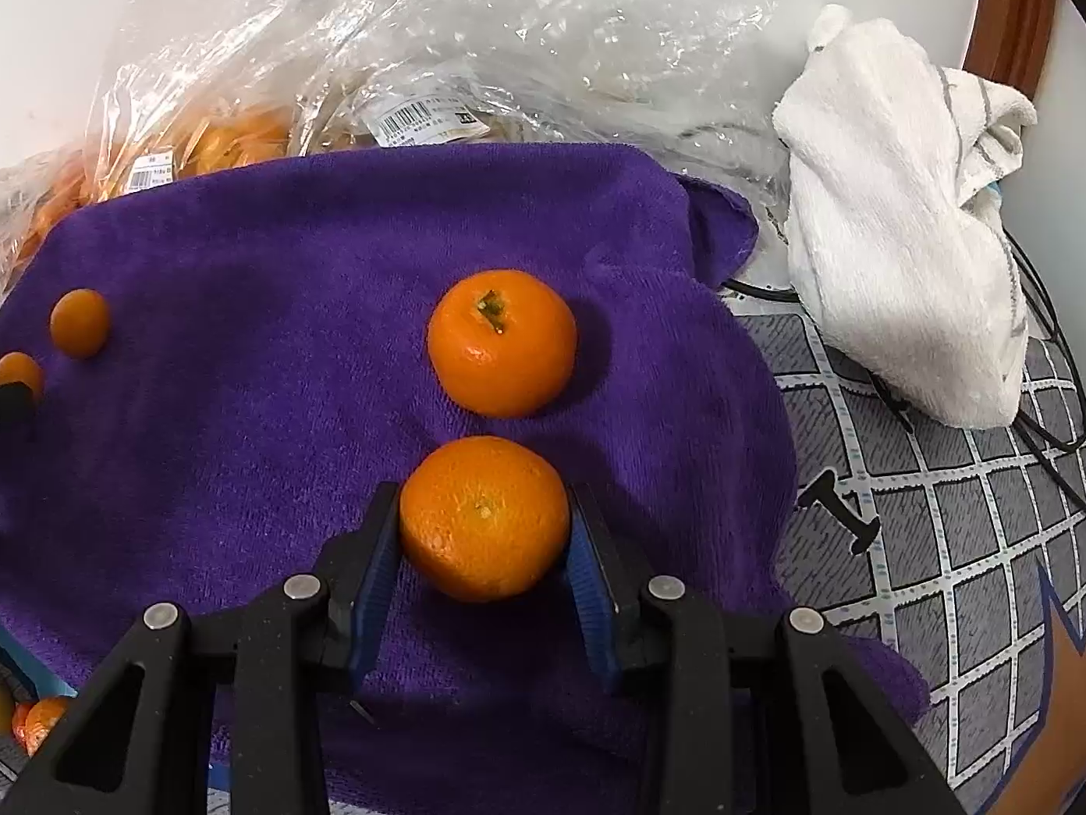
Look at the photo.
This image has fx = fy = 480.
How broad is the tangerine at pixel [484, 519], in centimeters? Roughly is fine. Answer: 4
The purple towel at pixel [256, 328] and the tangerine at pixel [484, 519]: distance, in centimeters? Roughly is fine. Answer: 13
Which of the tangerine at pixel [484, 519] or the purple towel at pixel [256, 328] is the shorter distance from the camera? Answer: tangerine
